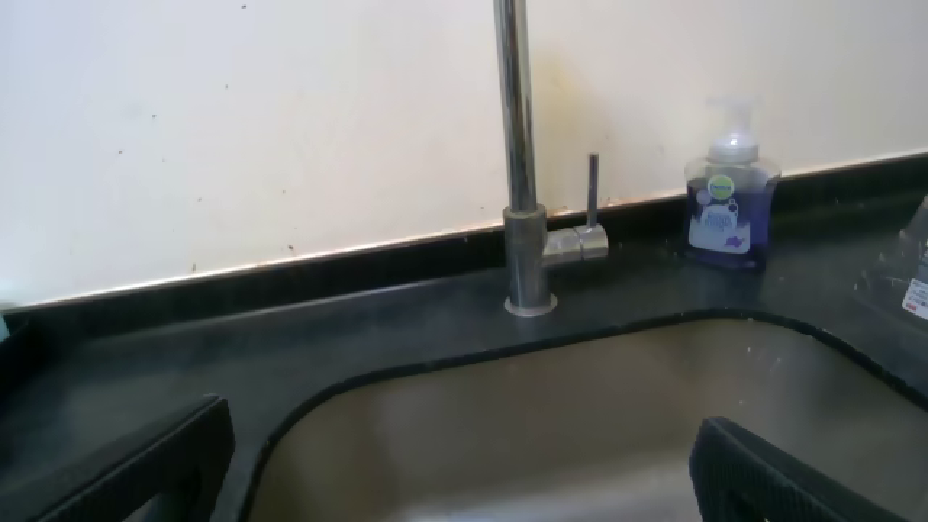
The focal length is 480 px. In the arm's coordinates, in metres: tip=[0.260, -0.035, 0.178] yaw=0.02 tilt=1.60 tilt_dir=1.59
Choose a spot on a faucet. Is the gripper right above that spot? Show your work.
Faucet: pixel (540, 248)
Spot straight below the gripper: below the picture
Gap right in the picture ≈ 0.044 m
Gap up in the picture ≈ 0.306 m
Picture right, in the arm's axes = (cos(yaw), sin(yaw)) = (cos(0.02), sin(0.02)) = (1.000, 0.020)
Picture up, in the arm's axes = (-sin(yaw), cos(yaw)) = (-0.020, 1.000)
Move = gap right · picture right + gap up · picture up = 0.044 · (1.000, 0.020) + 0.306 · (-0.020, 1.000) = (0.038, 0.307) m
Goal = tip + move = (0.260, -0.035) + (0.038, 0.307) = (0.298, 0.272) m
Distance to move = √(0.038² + 0.307²) = 0.309 m
Lined up (within 0.02 m)? 0.309 ≥ 0.02, so no
